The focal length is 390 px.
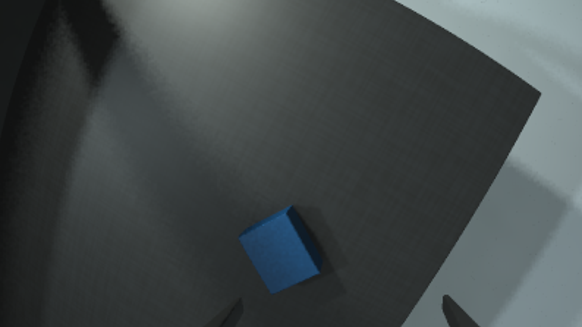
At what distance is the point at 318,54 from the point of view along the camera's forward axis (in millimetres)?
409

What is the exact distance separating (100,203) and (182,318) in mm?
186

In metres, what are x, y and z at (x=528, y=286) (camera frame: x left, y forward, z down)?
(-0.721, 0.995, 0.372)

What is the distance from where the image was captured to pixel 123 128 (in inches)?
18.04

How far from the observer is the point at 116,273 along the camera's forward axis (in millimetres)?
486

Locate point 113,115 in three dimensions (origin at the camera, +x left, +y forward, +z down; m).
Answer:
(0.224, 0.459, -0.063)

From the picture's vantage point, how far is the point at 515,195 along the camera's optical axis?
0.977 metres

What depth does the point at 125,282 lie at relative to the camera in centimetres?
48.5

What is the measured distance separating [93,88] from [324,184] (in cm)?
32.1

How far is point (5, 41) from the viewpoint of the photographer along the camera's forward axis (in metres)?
0.466

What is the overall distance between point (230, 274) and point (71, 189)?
0.254 meters

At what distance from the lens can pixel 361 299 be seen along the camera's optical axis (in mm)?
432

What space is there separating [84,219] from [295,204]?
0.974 feet

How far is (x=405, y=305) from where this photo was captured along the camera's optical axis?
16.70 inches
